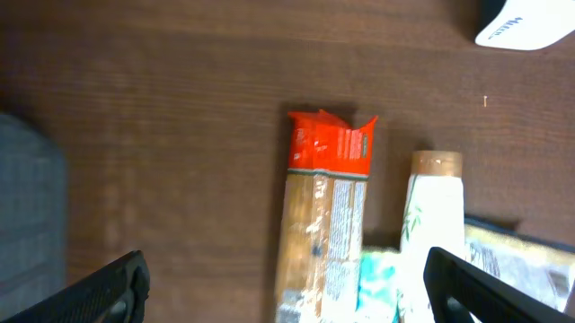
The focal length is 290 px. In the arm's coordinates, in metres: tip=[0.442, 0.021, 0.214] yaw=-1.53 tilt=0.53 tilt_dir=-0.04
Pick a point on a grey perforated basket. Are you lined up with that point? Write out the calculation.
Grey perforated basket: pixel (32, 167)
Going straight down, the gripper lands at: (277, 206)
Error right in the image ≈ -0.218 m
Error up in the image ≈ 0.037 m
Image right, in the arm's axes = (cos(yaw), sin(yaw)) = (cos(-1.53), sin(-1.53)) = (0.041, -0.999)
Image up, in the arm's axes = (-sin(yaw), cos(yaw)) = (0.999, 0.041)
Move = error right × image right + error up × image up = -0.218 × (0.041, -0.999) + 0.037 × (0.999, 0.041) = (0.028, 0.219) m
Goal = tip + move = (0.442, 0.021) + (0.028, 0.219) = (0.470, 0.240) m
Length of the move = √(0.028² + 0.219²) = 0.221 m
Lined up (within 0.02 m)? 0.221 ≥ 0.02, so no
